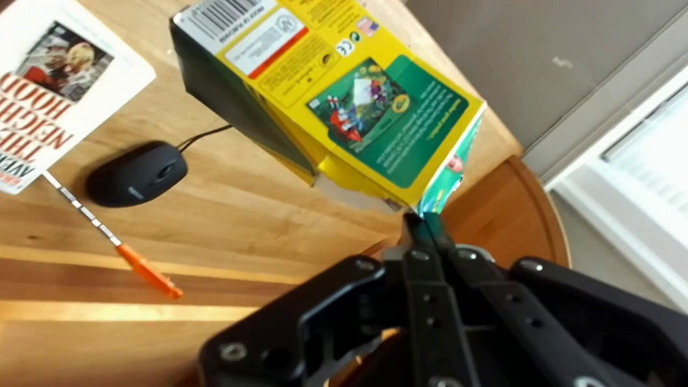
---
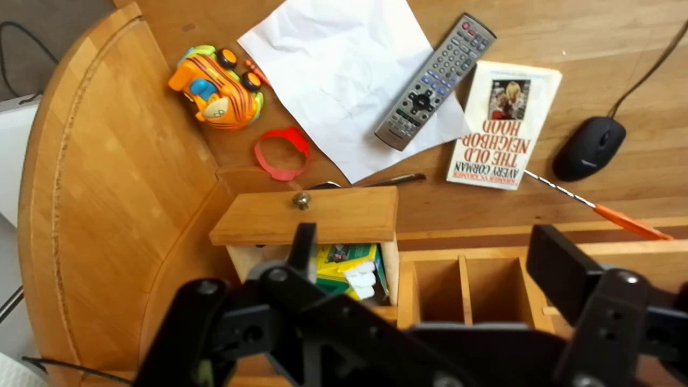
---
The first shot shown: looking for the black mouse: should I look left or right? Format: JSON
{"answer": "left"}

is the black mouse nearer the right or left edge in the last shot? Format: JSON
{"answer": "right"}

